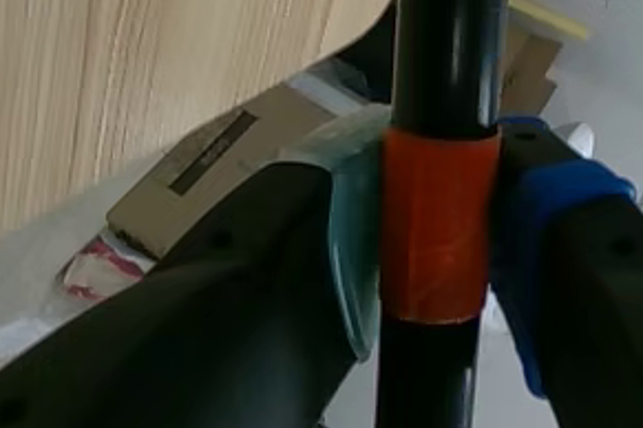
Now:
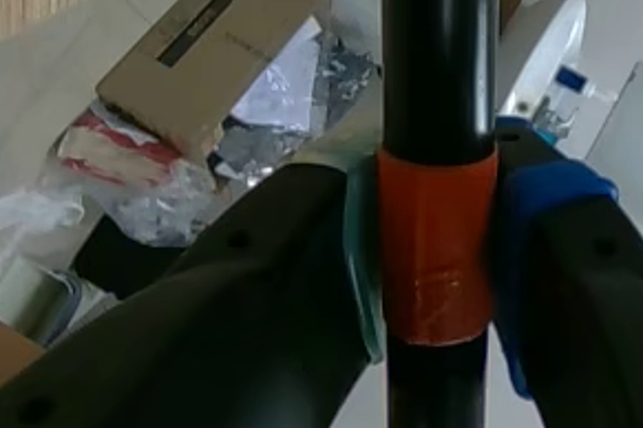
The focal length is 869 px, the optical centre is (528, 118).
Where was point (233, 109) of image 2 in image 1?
hidden
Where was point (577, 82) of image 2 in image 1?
hidden
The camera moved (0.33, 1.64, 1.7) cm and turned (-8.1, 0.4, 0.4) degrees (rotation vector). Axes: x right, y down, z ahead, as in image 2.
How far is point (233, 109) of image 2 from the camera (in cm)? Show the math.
Match in image 1: hidden, so can't triangulate
Depth by eye ≈ 181.7 cm
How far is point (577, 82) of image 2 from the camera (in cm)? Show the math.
Match in image 1: hidden, so can't triangulate
Depth by eye ≈ 235.9 cm
